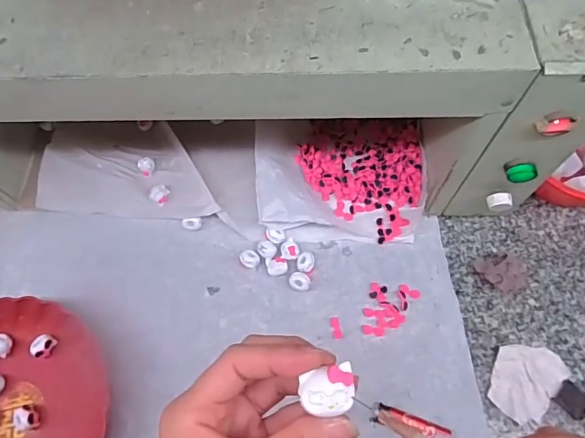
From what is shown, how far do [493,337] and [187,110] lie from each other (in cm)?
42.8

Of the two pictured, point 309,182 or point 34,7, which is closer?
point 34,7

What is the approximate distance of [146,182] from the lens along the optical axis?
60.6 cm

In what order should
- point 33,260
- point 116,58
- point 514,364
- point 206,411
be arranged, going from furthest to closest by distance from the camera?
point 33,260
point 514,364
point 116,58
point 206,411

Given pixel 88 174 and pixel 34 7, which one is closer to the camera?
pixel 34 7

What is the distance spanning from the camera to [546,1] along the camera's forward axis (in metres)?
0.368

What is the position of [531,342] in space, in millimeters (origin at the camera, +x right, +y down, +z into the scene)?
(269, 137, 552)

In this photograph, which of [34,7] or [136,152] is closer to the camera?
[34,7]

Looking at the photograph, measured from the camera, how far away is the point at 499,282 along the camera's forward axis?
0.557m

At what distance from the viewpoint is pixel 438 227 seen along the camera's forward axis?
1.981 feet

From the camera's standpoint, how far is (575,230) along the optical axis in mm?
603

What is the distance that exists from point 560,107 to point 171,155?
0.463 m

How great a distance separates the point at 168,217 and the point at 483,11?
431 millimetres

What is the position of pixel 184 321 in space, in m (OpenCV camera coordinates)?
(-0.133, 0.123, 0.565)

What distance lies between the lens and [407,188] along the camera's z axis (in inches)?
23.34

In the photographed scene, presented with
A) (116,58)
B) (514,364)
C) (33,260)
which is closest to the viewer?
(116,58)

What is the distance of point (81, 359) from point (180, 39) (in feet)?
1.294

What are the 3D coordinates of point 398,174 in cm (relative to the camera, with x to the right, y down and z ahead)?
(13.5, -6.0, 59.5)

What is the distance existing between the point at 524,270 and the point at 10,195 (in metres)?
0.672

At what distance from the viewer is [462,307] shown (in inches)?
22.41

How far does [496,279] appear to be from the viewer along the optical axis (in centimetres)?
55.6

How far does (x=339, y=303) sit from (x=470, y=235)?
0.192 meters

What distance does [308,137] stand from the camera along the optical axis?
25.01 inches
